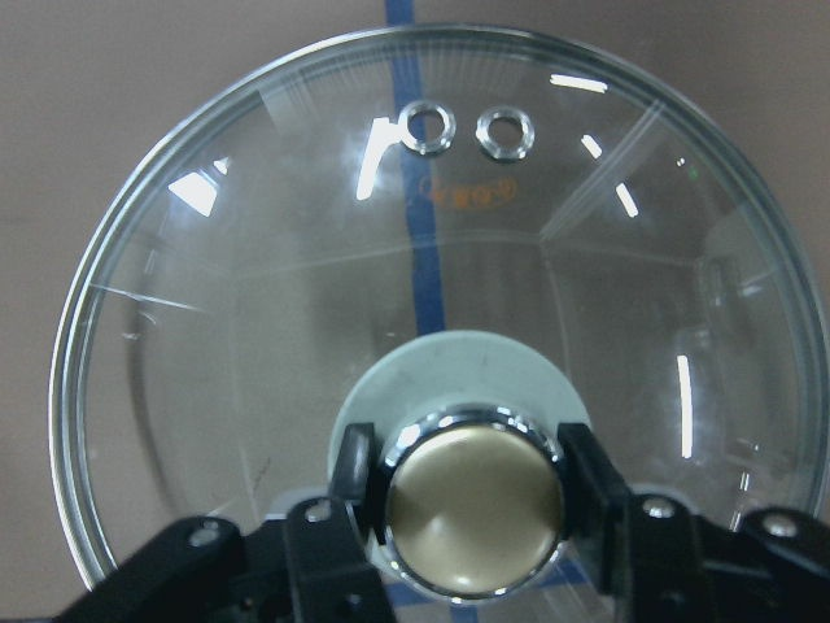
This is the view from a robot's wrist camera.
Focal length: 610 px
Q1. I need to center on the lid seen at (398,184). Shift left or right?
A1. Left!

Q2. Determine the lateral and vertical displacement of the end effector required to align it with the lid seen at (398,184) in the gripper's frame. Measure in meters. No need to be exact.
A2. Go 0.02 meters left and 0.07 meters up.

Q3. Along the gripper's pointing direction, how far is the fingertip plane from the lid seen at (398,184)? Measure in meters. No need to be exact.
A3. It's 0.06 meters.

